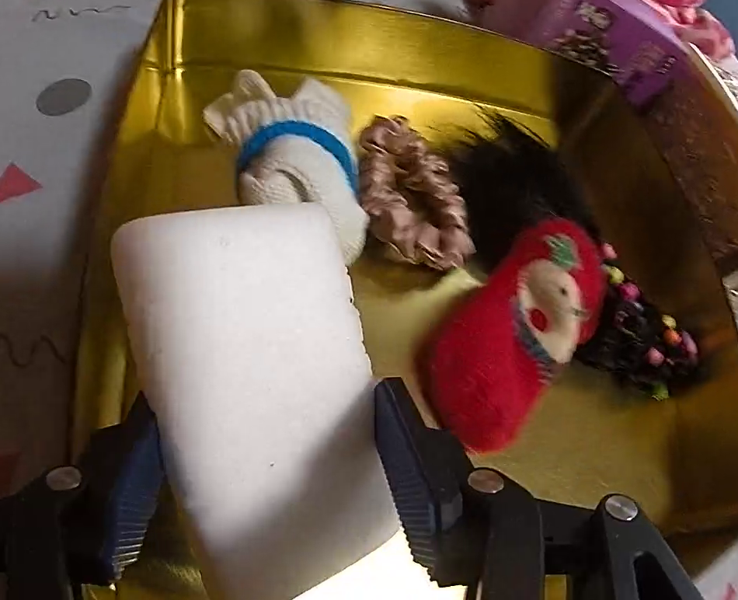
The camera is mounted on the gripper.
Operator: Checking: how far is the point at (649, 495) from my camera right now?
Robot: 201 mm, roughly.
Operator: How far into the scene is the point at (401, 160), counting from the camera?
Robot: Depth: 213 mm.
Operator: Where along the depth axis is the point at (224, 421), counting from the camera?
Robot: Its depth is about 97 mm.
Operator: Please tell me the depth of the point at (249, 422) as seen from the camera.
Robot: Around 100 mm.
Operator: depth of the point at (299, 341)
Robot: Maybe 110 mm.
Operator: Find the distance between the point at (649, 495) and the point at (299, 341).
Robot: Around 210 mm.
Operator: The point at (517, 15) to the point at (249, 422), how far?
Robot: I'd say 285 mm.
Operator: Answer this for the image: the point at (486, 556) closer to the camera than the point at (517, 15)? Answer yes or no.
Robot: yes
